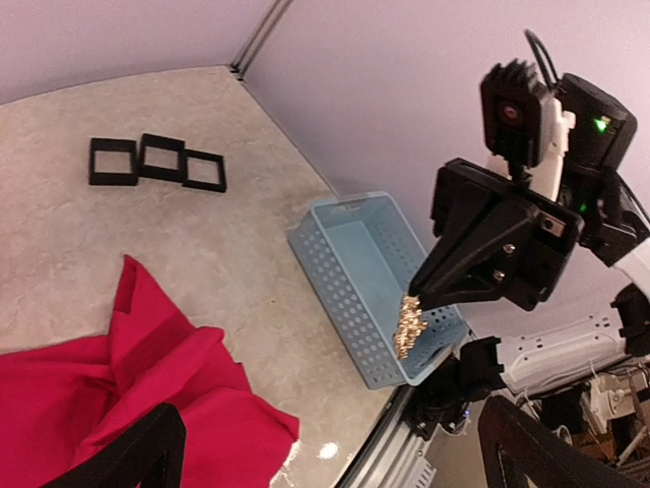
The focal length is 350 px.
What distance separates pixel x=34, y=343 from the camera?
=> 10.7 inches
Please estimate how far pixel x=400, y=460 lies from pixel x=176, y=135.
=> 24.2 inches
Depth estimate for pixel x=48, y=182, please.
=> 14.1 inches
